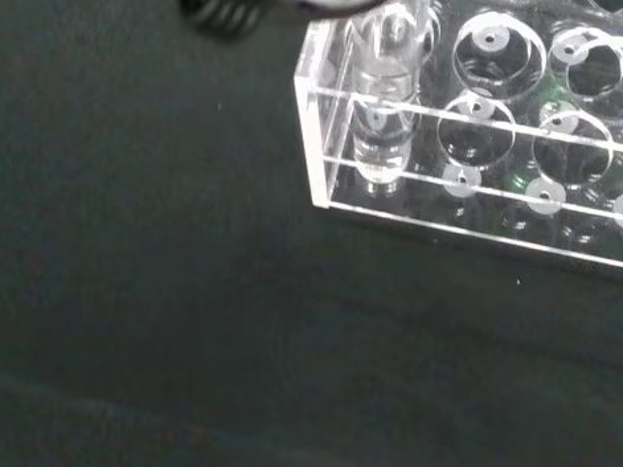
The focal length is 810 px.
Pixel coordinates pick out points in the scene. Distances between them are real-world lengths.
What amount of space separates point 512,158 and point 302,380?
8.6cm

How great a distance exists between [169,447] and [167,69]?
0.119 m

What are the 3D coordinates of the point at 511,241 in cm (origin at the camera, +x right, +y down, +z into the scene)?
(5.8, 0.2, 23.6)

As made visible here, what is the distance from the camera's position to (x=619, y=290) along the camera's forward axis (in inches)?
9.10

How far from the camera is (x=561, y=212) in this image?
0.235m

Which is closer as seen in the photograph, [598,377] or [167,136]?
[598,377]

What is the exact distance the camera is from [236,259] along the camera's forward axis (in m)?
0.240

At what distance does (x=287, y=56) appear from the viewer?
26.1cm

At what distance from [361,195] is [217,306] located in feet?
0.178

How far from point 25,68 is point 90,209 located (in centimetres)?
5.6

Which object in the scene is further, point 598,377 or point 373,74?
point 598,377

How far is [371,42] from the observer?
0.182m

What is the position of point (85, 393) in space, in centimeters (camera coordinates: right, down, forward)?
(-6.4, 4.5, 23.0)

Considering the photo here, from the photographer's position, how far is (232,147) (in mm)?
252

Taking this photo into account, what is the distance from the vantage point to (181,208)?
0.808 feet

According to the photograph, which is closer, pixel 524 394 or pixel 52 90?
pixel 524 394

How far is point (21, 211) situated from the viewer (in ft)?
0.816
